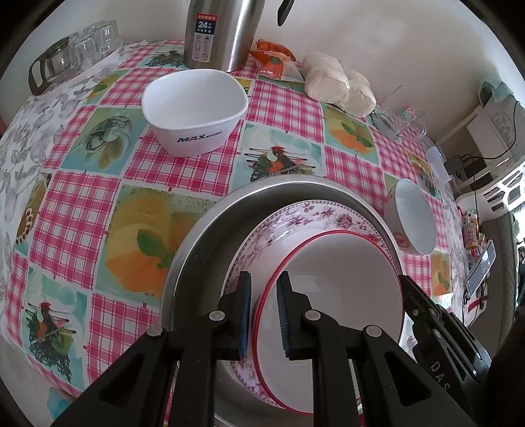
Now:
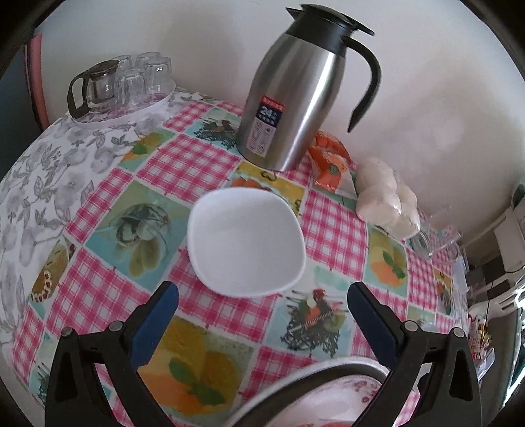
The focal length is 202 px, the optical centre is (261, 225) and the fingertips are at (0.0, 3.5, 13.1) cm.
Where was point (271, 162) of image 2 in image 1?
[217, 65]
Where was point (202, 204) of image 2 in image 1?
[153, 86]
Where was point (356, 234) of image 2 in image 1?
[308, 107]
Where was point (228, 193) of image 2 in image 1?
[175, 76]
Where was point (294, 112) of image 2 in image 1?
[227, 18]
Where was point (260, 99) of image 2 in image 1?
[196, 18]
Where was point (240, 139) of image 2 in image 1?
[186, 57]
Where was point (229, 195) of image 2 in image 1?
[175, 77]
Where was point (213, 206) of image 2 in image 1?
[162, 88]
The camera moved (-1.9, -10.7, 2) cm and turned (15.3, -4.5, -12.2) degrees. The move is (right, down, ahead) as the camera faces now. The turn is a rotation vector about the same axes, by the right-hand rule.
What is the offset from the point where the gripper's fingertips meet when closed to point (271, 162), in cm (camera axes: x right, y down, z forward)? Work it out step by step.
Match in image 1: (217, 65)
Lens distortion: too large to triangulate
Depth by eye ≈ 31.2 cm
Right of the camera ≈ 1.6 cm
Down from the camera ≈ -10.2 cm
From the fingertips = (right, down, depth) - fingertips = (1.6, -10.2, 31.2) - (0.0, 3.5, 13.1) = (1.6, -13.7, 18.1) cm
Is that point where the fingertips would close? no
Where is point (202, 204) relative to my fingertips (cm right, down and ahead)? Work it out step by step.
Match in image 1: (153, 86)
Lens distortion: too large to triangulate
Depth by eye ≈ 18.6 cm
Right of the camera ≈ -5.6 cm
Down from the camera ≈ -2.0 cm
From the fingertips = (right, down, depth) - fingertips = (-5.6, -2.0, 18.6) - (0.0, 3.5, 13.1) = (-5.6, -5.5, 5.5) cm
Is that point where the fingertips would close? no
